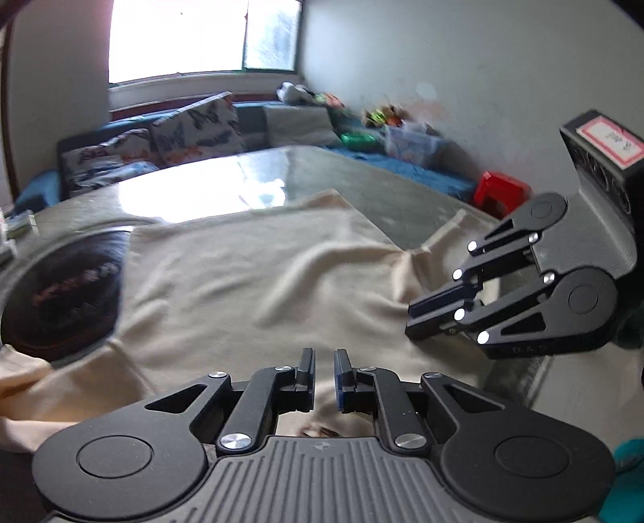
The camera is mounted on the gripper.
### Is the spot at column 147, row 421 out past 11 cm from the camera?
no

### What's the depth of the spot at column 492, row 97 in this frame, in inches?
58.8 in

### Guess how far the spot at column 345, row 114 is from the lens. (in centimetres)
236.3 cm

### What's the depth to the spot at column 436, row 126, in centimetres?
193.3 cm

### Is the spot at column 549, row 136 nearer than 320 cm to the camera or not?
yes

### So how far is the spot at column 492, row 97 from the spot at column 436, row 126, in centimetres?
52.8 cm

